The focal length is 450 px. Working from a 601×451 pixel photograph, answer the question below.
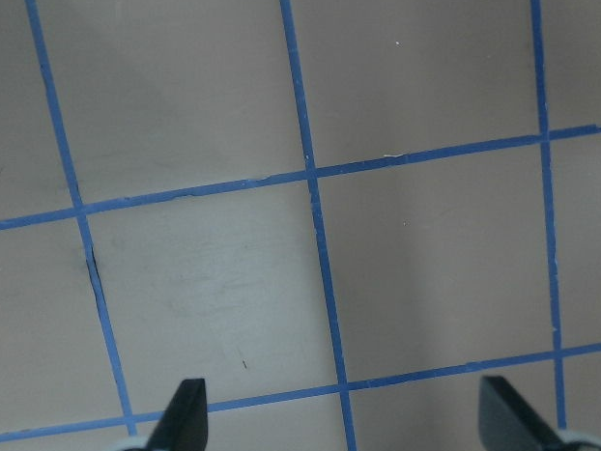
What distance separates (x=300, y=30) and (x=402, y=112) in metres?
0.128

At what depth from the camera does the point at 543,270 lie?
47.4cm

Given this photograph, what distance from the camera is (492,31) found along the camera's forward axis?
1.427ft

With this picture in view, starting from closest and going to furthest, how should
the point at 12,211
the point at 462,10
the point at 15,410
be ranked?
the point at 462,10 < the point at 12,211 < the point at 15,410

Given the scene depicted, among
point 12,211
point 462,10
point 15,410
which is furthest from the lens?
point 15,410

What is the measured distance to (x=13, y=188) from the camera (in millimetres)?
457

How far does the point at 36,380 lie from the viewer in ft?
1.609

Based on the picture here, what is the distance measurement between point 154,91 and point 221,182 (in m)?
0.110

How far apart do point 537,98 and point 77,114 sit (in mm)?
460

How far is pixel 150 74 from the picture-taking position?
1.443 feet

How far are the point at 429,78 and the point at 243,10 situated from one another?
7.60 inches

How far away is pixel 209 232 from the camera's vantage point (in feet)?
1.526

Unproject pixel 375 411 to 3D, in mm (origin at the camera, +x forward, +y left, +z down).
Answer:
(499, -84, 209)

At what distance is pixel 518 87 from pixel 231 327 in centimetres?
38.6

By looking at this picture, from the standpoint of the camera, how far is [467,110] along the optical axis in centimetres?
44.7

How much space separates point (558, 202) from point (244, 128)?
33.3 cm

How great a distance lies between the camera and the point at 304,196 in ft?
1.509

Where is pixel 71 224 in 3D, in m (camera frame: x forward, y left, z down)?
(0.463, 0.236, -0.001)

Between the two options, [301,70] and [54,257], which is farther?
[54,257]

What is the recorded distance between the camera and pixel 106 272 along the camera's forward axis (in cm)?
47.1

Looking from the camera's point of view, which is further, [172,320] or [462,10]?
[172,320]

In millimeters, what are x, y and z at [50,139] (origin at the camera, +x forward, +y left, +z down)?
(449, 250, -86)

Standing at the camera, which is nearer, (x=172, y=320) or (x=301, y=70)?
(x=301, y=70)
